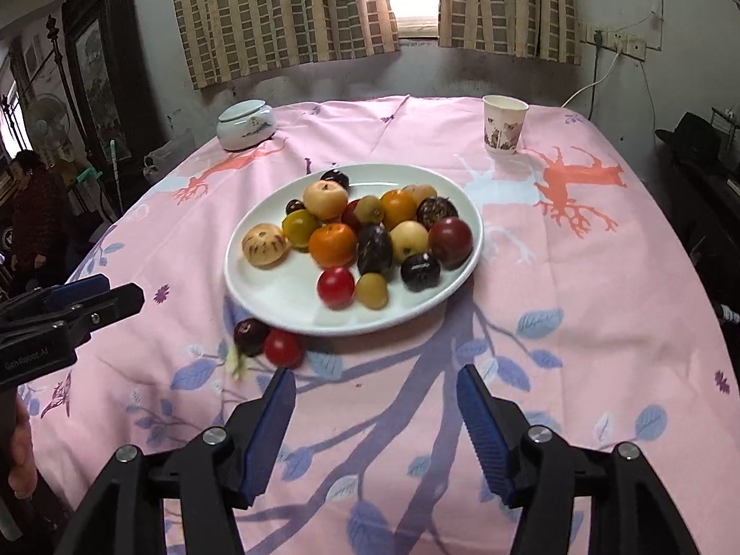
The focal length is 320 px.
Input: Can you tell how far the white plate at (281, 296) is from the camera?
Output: 29 centimeters.
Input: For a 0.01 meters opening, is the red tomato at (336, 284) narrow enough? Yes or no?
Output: No.
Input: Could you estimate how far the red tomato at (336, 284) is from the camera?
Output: 25 centimeters.
